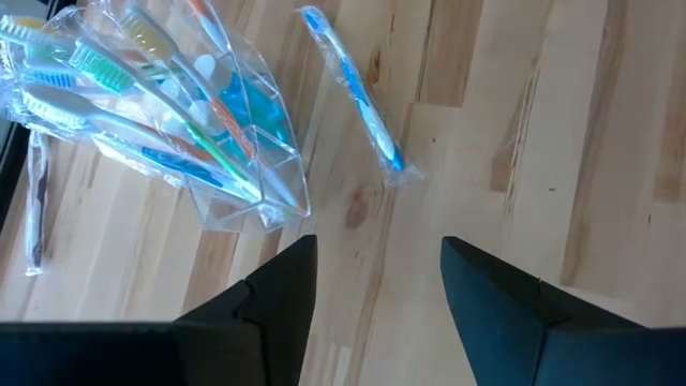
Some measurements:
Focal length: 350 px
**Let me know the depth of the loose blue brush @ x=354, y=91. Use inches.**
12.1 inches

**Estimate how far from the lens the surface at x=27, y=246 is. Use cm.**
40.9 centimetres

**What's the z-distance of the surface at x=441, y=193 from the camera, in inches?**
10.8 inches

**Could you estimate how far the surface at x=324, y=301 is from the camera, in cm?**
28.9 centimetres

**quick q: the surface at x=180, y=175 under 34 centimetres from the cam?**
yes

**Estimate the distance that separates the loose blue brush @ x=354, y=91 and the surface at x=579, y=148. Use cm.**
18.1 centimetres

